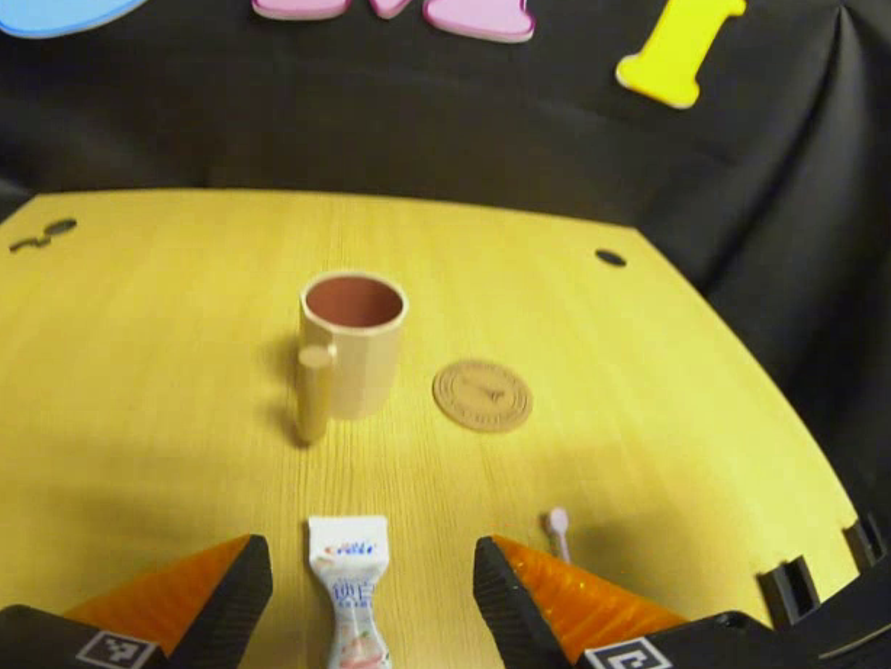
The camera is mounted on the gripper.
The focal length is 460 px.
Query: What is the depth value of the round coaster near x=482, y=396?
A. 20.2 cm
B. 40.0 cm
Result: B
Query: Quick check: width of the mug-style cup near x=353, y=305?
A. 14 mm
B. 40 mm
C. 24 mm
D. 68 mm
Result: D
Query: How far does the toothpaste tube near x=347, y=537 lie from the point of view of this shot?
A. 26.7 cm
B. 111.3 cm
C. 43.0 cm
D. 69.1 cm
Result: A
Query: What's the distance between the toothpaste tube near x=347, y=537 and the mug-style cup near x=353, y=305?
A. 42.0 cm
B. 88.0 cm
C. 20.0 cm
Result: C
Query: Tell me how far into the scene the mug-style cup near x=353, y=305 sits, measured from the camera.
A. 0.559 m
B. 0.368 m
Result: B
